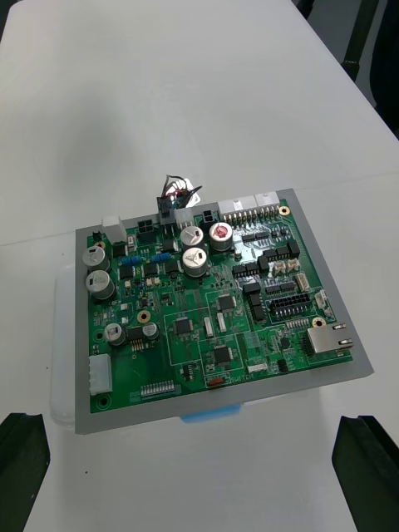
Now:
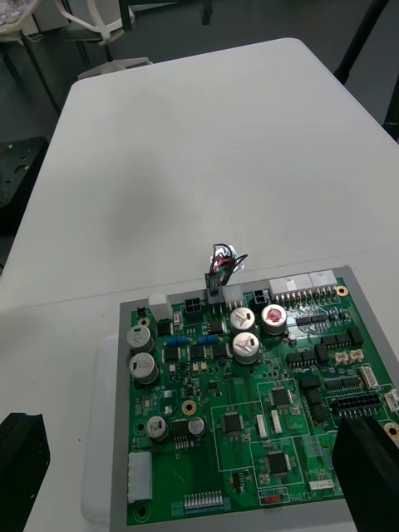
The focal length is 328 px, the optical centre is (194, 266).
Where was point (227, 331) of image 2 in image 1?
[178, 249]
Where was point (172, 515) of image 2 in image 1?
[130, 402]
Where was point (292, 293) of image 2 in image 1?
[238, 212]
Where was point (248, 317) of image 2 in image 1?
[196, 235]
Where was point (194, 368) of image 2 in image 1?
[148, 283]
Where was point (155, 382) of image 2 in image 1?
[112, 297]
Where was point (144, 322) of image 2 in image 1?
[99, 245]
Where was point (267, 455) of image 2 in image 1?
[213, 350]
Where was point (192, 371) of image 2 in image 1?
[146, 285]
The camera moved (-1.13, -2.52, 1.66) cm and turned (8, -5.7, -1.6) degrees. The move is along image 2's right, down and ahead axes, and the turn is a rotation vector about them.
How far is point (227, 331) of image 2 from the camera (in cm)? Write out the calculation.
Match in image 1: (178, 249)
Lens distortion: small
Without the rotation = (178, 249) rotated by (-8, 5.7, 1.6) degrees = (211, 295)
Disparity in y = 295 − 331 = -36 px
Pixels from centre = 295 − 266 = 29 px
Depth = (focal length × move down − pixels from centre × move ahead) / disparity = (328 × (-2.52) − 29 × 1.66) / (-36) = (-826.56 − 48.14) / (-36) = -874.7 / (-36) = 24.3 cm
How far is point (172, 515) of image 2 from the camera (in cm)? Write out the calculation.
Match in image 1: (130, 402)
Lens distortion: too large to triangulate
Depth by eye ≈ 18.2 cm
